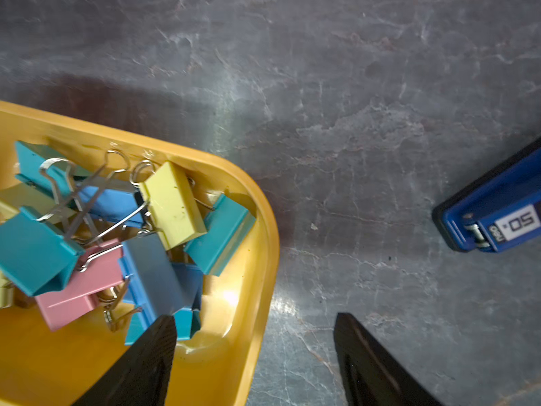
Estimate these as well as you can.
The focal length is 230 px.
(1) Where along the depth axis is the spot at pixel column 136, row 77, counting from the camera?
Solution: about 0.184 m
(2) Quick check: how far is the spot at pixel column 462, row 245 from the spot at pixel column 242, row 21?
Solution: about 0.234 m
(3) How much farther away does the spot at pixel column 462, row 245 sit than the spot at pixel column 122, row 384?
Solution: about 0.123 m
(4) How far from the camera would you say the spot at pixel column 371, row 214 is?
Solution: about 0.190 m
